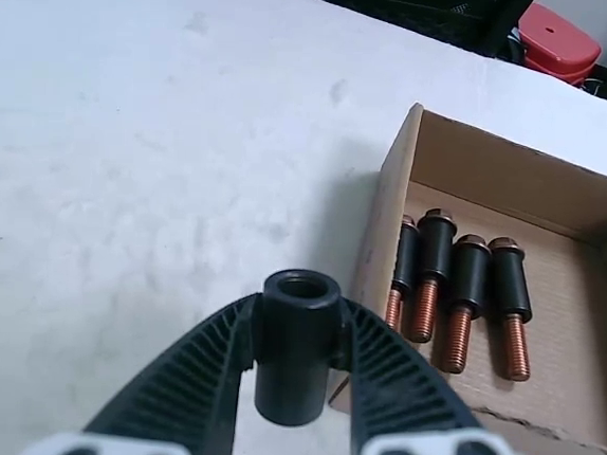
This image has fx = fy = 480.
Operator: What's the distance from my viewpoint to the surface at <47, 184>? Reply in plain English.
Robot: Maybe 228 mm.
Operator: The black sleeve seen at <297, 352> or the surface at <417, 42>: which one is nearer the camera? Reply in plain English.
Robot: Pretty sure it's the black sleeve seen at <297, 352>.
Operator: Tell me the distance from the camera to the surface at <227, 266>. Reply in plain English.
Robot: Somewhere near 222 mm.
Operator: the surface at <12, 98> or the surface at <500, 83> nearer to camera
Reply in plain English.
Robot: I'd say the surface at <12, 98>.
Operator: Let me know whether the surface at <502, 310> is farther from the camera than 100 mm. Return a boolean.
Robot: True
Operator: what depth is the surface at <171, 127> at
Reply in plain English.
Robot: Roughly 271 mm.
